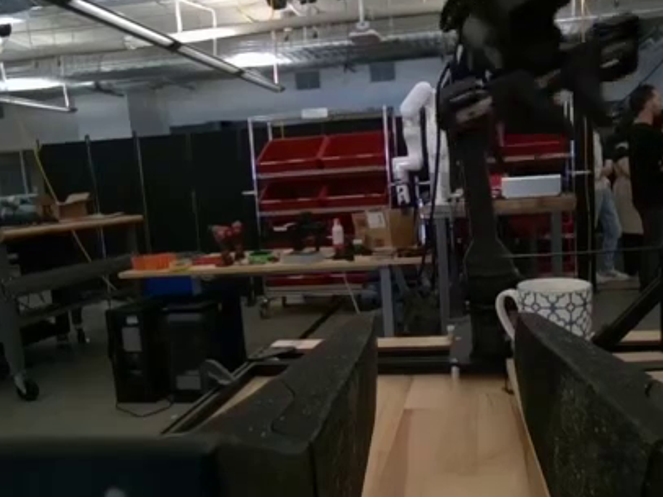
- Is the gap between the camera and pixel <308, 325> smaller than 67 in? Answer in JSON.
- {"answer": false}
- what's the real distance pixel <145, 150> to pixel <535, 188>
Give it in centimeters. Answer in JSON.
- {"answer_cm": 323.1}
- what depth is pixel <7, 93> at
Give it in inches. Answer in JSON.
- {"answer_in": 210.9}
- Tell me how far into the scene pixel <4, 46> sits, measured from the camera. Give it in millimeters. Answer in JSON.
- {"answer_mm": 5059}
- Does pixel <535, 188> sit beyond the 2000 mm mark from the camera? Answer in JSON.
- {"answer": true}
